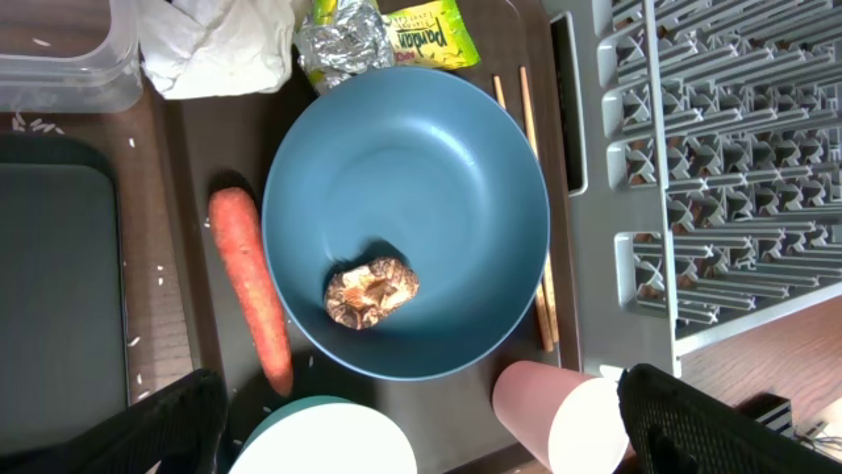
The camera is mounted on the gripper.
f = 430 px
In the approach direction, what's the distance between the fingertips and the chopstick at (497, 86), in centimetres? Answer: Roughly 29.9 cm.
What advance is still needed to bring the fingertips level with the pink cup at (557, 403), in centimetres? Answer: Estimated 13.5 cm.
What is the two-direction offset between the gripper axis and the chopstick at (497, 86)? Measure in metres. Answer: Go 0.060 m right and 0.029 m up.
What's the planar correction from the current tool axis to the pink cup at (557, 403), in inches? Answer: Move the gripper 3.5 in right and 6.0 in down.
